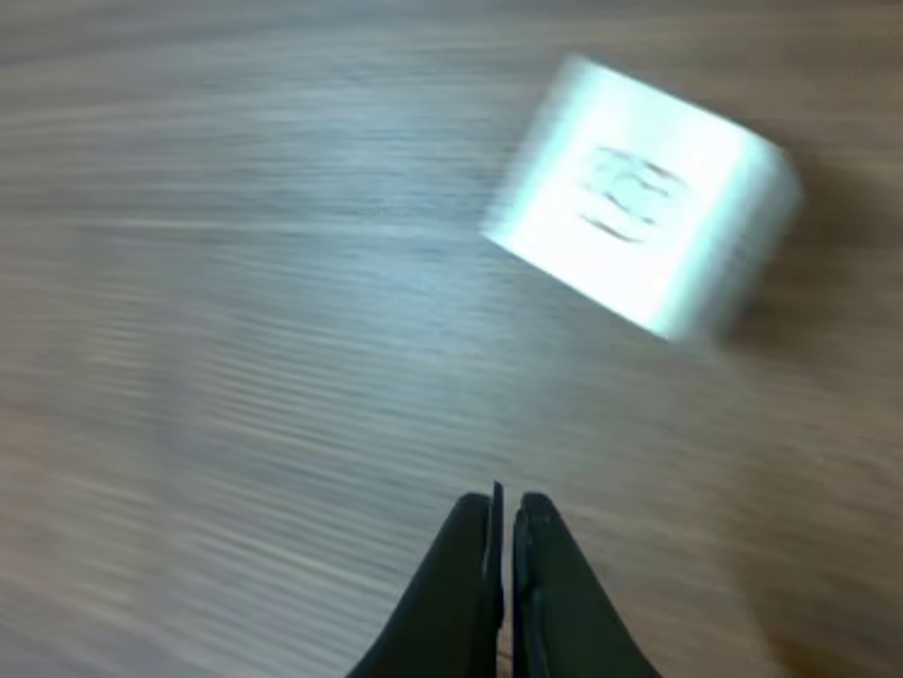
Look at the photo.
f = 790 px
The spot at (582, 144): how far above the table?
Its height is 0.031 m.
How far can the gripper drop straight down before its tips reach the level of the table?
I'd estimate 0.046 m.
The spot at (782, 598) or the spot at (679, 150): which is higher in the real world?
It's the spot at (679, 150).
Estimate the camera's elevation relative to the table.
It's 0.135 m up.
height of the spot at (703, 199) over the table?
Its height is 0.031 m.
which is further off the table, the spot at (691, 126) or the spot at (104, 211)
The spot at (691, 126) is higher.
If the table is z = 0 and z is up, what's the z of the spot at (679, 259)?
Its height is 0.031 m.
